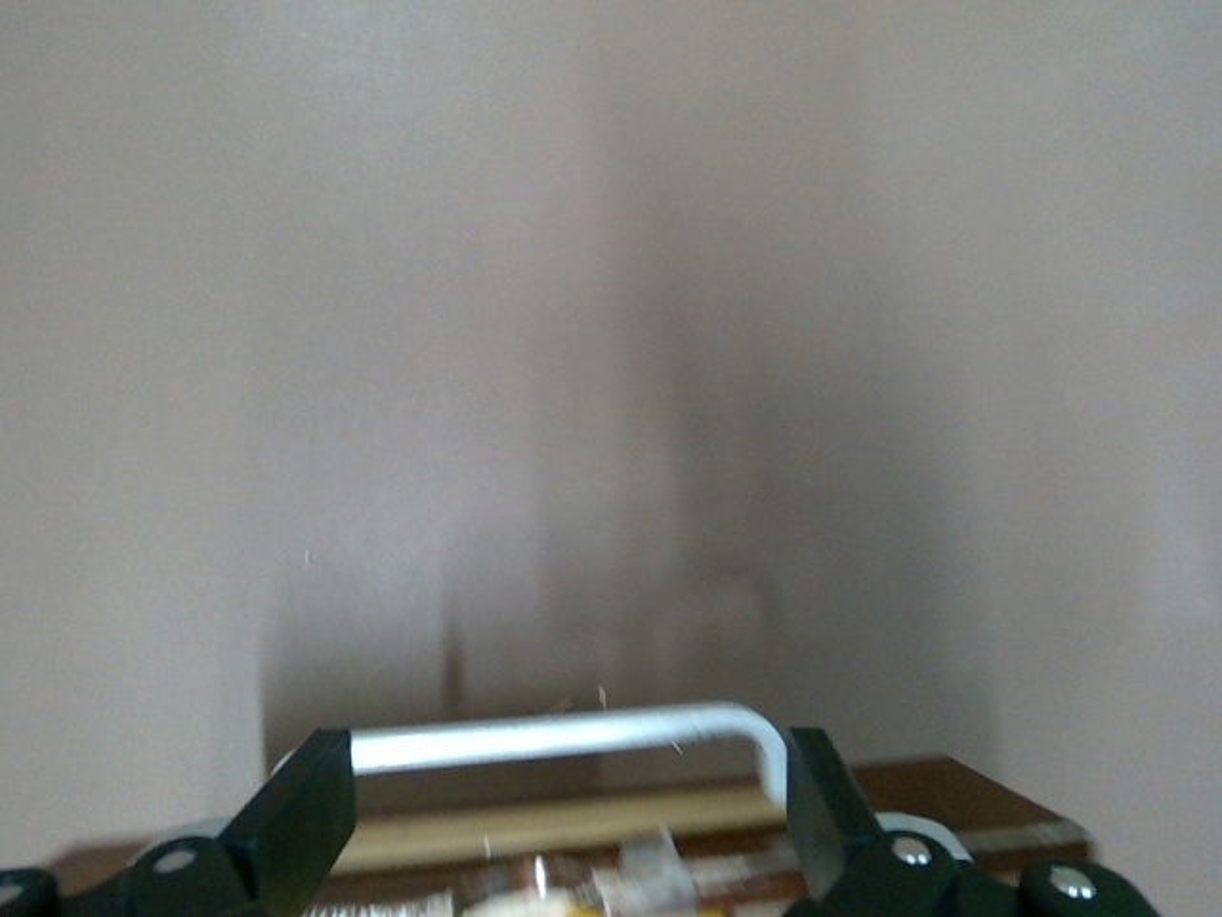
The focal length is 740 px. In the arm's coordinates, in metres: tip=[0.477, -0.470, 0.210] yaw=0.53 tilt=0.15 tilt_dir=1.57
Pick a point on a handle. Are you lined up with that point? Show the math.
Handle: at (375, 753)
Spot straight below the gripper: (566, 604)
Gap right in the picture ≈ -0.077 m
Gap up in the picture ≈ -0.044 m
Picture right, in the arm's axes = (cos(yaw), sin(yaw)) = (cos(0.53), sin(0.53)) = (0.863, 0.506)
Picture up, in the arm's axes = (-sin(yaw), cos(yaw)) = (-0.506, 0.863)
Move = gap right * picture right + gap up * picture up = -0.077 * (0.863, 0.506) + (-0.044) * (-0.506, 0.863) = (-0.044, -0.077) m
Goal = tip + move = (0.477, -0.470) + (-0.044, -0.077) = (0.433, -0.547) m
Distance to move = sqrt((-0.044)^2 + (-0.077)^2) = 0.089 m
Lined up (within 0.02 m)? 0.089 >= 0.02, so no
